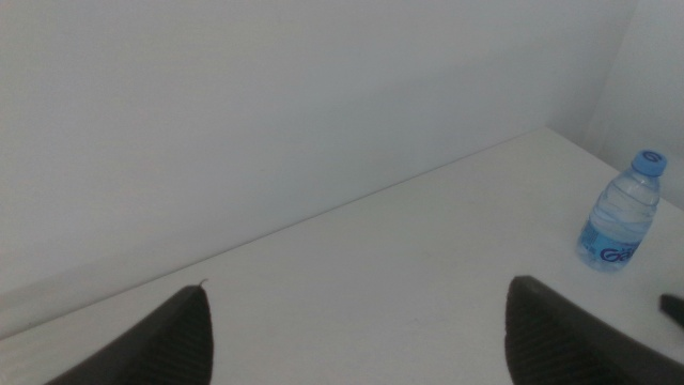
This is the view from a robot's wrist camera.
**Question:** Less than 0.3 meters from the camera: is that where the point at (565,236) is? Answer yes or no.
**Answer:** No

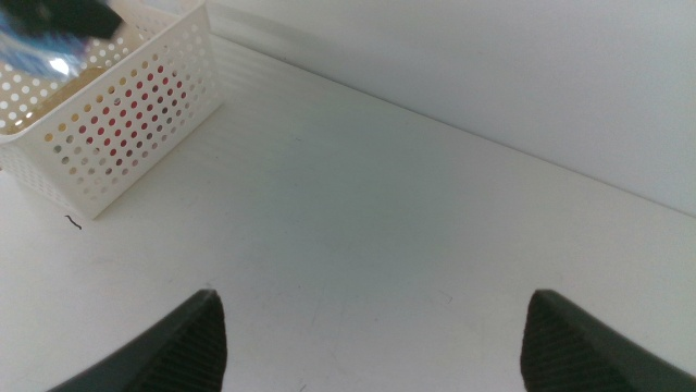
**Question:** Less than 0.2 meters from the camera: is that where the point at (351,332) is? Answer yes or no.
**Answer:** No

